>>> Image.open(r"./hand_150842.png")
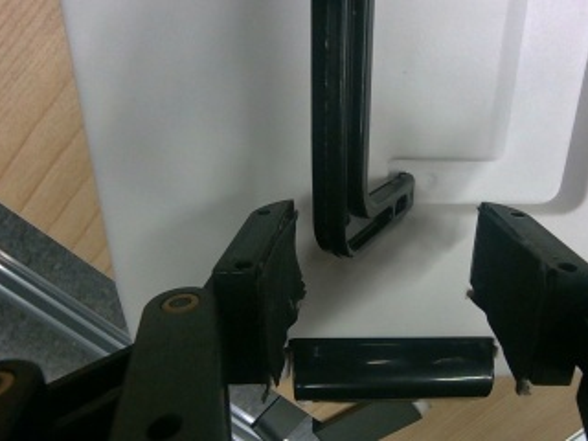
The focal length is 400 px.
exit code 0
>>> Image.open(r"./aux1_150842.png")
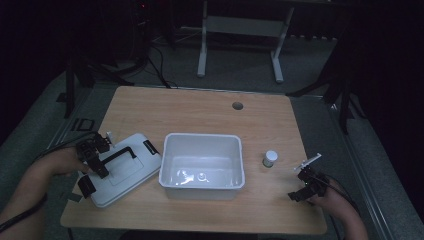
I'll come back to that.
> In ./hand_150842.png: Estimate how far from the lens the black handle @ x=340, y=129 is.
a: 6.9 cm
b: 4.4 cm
a
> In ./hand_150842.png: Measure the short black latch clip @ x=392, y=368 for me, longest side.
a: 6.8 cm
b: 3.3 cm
a
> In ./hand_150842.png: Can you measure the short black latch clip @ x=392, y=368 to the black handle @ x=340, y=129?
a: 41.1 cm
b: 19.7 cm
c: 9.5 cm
c
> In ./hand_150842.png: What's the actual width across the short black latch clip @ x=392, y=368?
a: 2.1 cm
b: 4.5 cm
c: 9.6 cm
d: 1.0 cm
a
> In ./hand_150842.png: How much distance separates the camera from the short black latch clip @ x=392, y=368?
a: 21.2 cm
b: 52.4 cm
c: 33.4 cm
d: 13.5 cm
d
